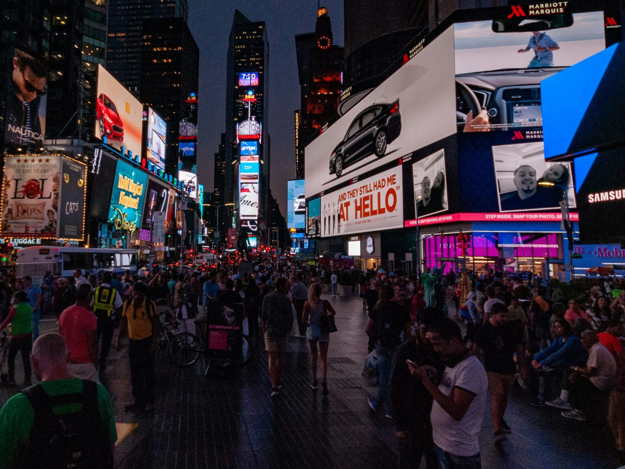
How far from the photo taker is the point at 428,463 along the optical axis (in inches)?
173

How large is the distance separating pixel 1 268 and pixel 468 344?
3003cm

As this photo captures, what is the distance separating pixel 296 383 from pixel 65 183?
34.9 meters

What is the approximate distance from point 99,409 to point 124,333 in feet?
33.6

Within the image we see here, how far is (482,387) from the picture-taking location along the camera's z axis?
3914 mm

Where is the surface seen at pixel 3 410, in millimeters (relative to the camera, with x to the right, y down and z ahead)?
(-1571, 899, 2250)

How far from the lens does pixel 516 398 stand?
31.1 ft

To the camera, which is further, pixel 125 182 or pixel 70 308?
pixel 125 182

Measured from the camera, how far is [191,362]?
1086cm

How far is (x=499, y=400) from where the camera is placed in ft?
23.2

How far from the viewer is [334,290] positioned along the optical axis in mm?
31629

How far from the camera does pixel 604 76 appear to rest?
14.7 m

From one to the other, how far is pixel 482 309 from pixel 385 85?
34213 mm

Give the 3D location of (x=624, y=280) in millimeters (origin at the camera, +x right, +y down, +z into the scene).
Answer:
(12862, 1824, 22748)

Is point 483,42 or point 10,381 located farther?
point 483,42

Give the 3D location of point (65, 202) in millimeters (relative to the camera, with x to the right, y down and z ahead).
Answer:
(-20875, -2690, 37302)

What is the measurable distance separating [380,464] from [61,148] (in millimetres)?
52535

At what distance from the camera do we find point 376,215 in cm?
4539

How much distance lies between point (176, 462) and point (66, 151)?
49.5m

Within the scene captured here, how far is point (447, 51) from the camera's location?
33305 mm

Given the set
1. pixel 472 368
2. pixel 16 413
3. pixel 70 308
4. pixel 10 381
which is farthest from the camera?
pixel 10 381

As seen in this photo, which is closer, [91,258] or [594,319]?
[594,319]

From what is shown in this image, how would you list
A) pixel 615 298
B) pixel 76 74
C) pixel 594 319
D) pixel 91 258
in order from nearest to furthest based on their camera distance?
pixel 594 319 → pixel 615 298 → pixel 91 258 → pixel 76 74
